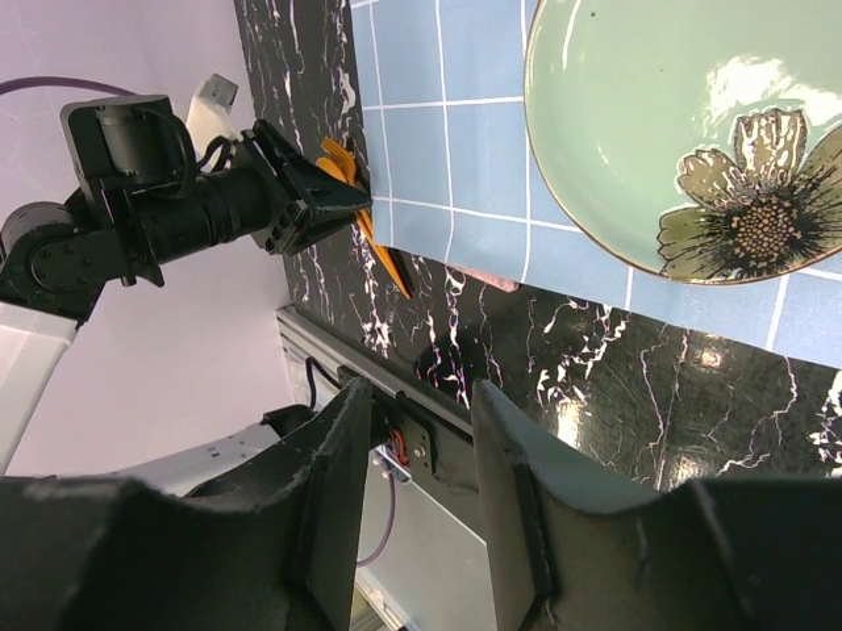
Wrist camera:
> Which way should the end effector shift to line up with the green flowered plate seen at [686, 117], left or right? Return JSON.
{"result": "right"}
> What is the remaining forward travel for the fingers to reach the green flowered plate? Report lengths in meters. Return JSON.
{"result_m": 0.162}
